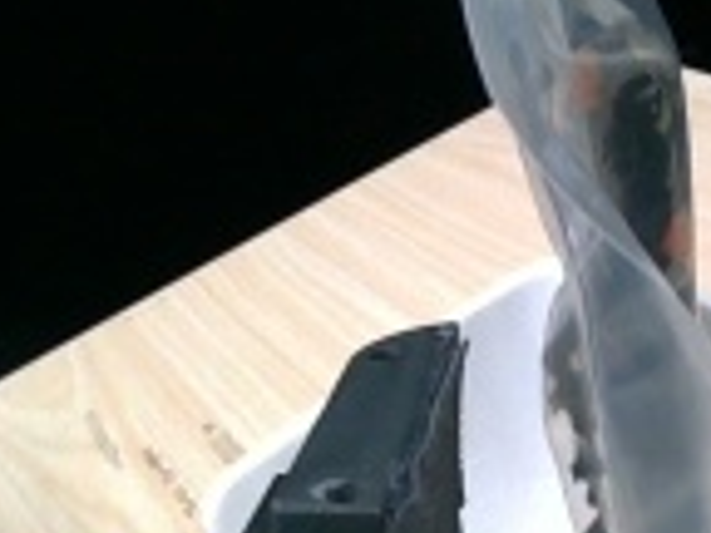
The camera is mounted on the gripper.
Does the camera see the point at (515, 476) from a shorter distance than the bag at (629, 352)? Answer yes or no. No
Say the depth of the point at (545, 456). 30.7 centimetres
Pick the nearer of the point at (392, 229) and the point at (515, 481). The point at (515, 481)
Between the bag at (629, 352) and the point at (515, 476), what's the distance? 21.3 centimetres
What's the distance from my viewpoint to the point at (195, 115)? 105.6 centimetres
Estimate the real-world distance between the point at (392, 229) and the point at (545, 456). 22.7 centimetres
